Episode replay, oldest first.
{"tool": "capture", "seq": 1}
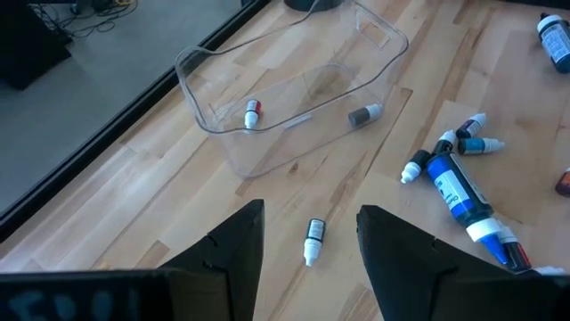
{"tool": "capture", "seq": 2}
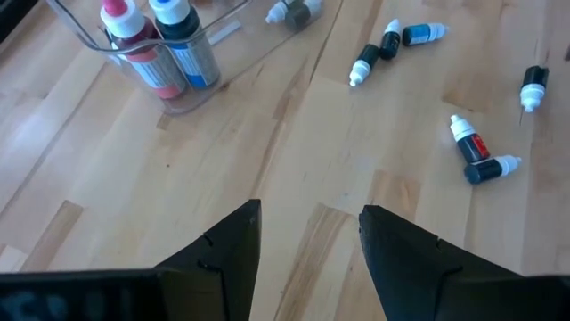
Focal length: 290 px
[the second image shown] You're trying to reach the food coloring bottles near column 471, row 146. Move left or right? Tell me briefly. Pretty sure it's right.
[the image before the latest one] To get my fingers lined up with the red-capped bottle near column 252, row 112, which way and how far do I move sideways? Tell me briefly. For the red-capped bottle near column 252, row 112: 0.06 meters to the left.
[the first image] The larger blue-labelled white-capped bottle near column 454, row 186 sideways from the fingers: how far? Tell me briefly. Close to 0.16 meters to the right.
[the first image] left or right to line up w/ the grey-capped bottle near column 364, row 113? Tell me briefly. Right for the grey-capped bottle near column 364, row 113.
